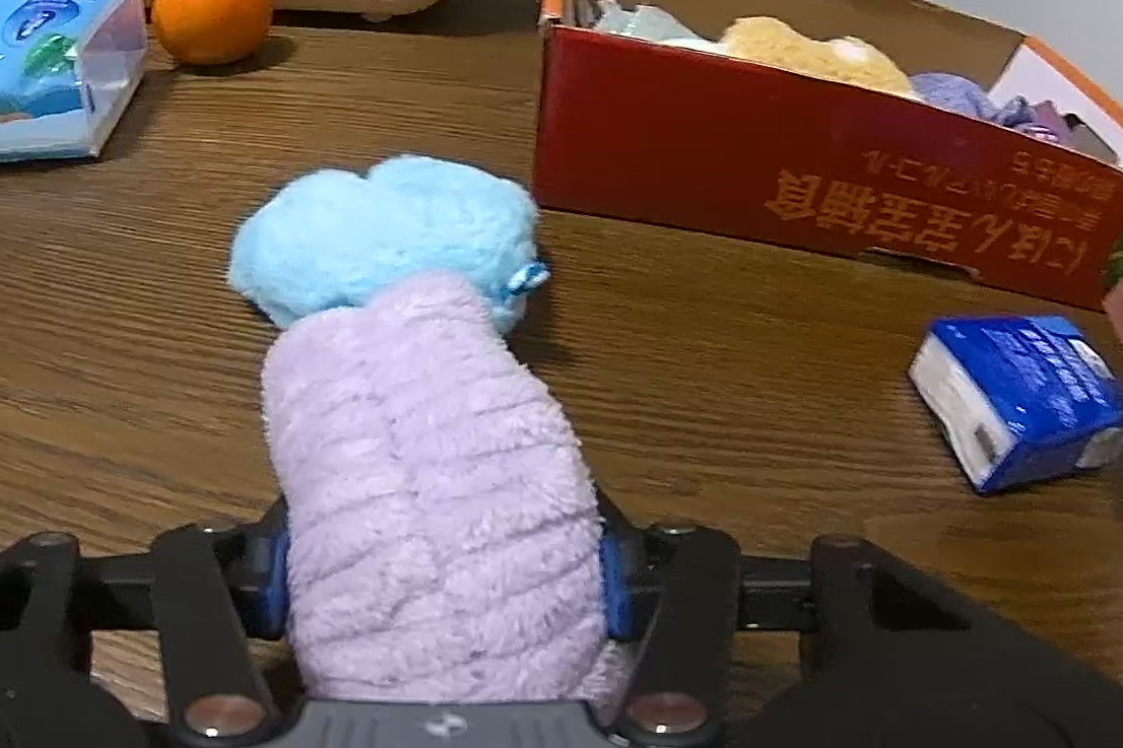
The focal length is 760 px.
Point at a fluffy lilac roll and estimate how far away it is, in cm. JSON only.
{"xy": [427, 492], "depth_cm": 10.9}
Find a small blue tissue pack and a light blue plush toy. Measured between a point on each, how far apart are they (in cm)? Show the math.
Small blue tissue pack: pixel (1027, 399), depth ≈ 17.0 cm
Light blue plush toy: pixel (376, 236), depth ≈ 19.4 cm
Difference across the image ≈ 18.9 cm
Depth difference = 19.4 - 17.0 = 2.4 cm
Straight-line distance = sqrt(difference across the image^2 + depth difference^2) = sqrt(18.9^2 + 2.4^2) = 19.1 cm
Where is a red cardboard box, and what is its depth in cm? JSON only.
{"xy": [788, 157], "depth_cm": 24.2}
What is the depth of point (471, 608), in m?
0.10
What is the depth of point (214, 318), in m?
0.22
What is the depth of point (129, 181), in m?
0.28
